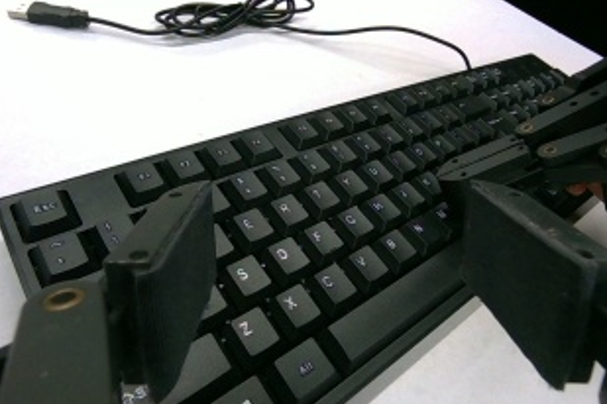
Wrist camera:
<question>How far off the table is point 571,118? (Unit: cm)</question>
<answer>7.6 centimeters.</answer>
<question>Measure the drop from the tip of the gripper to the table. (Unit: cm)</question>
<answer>7.9 centimeters.</answer>
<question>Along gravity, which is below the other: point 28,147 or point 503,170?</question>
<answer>Point 28,147.</answer>
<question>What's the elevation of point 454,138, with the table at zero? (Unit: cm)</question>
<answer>2.2 centimeters.</answer>
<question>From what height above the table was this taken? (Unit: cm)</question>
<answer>16.0 centimeters.</answer>
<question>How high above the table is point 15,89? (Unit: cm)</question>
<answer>0.0 centimeters.</answer>
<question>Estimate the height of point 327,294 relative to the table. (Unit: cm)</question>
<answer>2.0 centimeters.</answer>
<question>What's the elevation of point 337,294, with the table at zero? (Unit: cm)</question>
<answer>2.0 centimeters.</answer>
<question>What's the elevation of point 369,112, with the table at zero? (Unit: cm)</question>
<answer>2.2 centimeters.</answer>
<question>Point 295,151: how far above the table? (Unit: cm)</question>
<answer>1.9 centimeters.</answer>
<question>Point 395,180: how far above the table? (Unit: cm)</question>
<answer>1.8 centimeters.</answer>
